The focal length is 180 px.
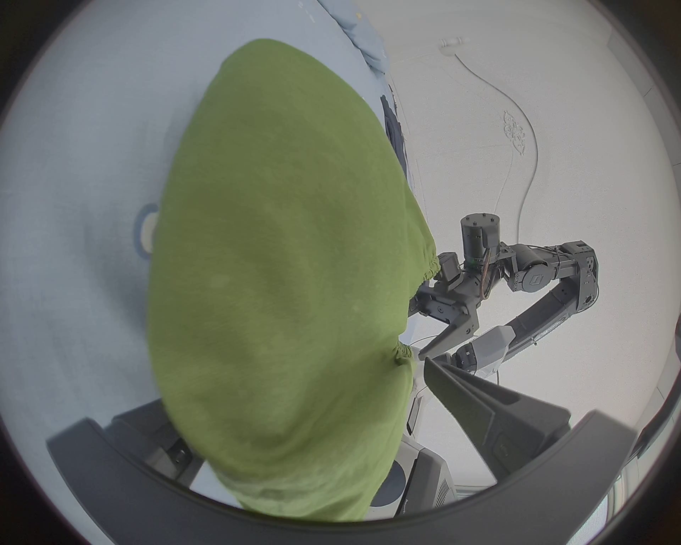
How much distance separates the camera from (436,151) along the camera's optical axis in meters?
0.708

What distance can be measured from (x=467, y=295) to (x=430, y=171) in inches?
30.57

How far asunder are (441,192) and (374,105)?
1.745 ft

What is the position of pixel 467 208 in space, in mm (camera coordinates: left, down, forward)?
(-562, -284, 691)

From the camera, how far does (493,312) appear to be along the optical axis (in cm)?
68.6

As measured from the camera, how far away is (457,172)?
683mm

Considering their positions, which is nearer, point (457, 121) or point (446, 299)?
point (446, 299)

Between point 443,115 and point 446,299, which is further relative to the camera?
point 443,115

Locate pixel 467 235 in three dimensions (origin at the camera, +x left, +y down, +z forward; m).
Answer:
(-0.176, -0.051, 0.221)

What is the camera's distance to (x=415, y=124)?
729 millimetres

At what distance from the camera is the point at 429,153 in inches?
28.59

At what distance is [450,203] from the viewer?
72.5cm

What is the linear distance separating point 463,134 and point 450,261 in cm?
85.4

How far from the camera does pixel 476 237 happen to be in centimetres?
21.0

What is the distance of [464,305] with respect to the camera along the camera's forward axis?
185 millimetres

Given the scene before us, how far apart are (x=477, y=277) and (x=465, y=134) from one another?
850 millimetres

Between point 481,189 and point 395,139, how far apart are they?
0.497 m

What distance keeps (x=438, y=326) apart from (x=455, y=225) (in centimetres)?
47.6

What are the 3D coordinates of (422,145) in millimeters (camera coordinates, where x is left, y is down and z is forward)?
(-395, -617, 734)

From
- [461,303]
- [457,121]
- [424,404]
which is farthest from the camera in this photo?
[457,121]

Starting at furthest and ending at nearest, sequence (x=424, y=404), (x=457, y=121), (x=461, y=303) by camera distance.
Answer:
(x=457, y=121)
(x=424, y=404)
(x=461, y=303)

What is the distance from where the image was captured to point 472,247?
0.221m

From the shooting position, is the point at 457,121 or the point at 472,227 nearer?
the point at 472,227
